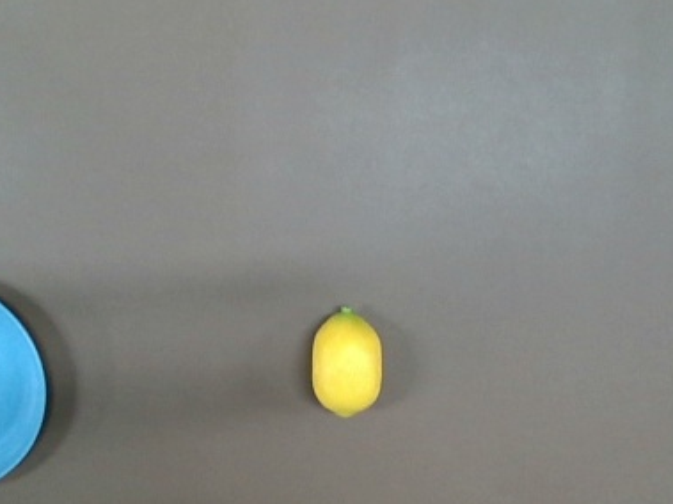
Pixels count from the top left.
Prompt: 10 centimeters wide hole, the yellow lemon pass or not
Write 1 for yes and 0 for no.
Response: 1

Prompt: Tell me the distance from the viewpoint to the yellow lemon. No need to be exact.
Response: ~56 centimeters

